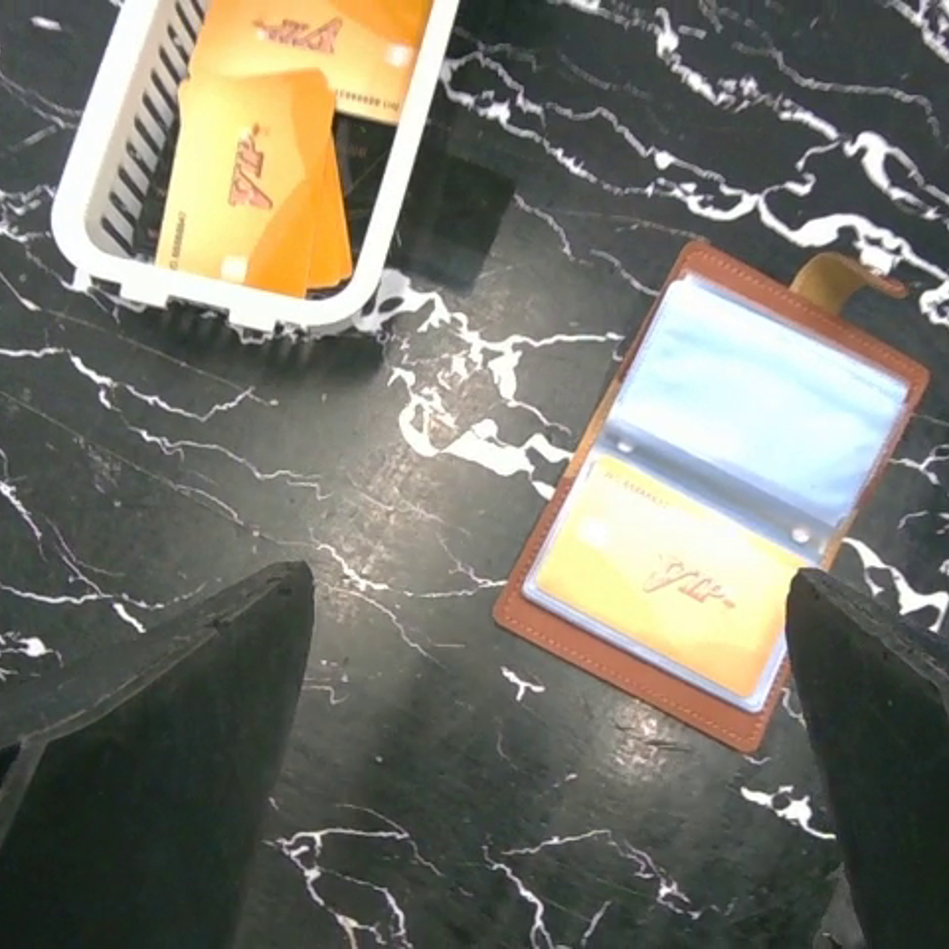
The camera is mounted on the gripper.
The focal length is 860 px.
- How big is the card holder at (756, 406) along its longest side, in mm? Answer in JSON.
- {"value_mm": 177}
- open gripper how much for the card holder at (756, 406), in mm? Answer in JSON.
- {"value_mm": 100}
